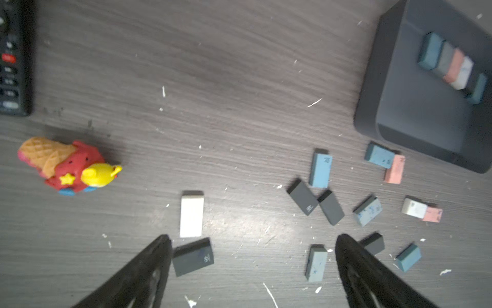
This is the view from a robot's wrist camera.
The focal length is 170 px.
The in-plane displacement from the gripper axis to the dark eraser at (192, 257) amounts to 7 cm to the left and 11 cm down.
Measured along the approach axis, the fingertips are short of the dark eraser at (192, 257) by 6 cm.
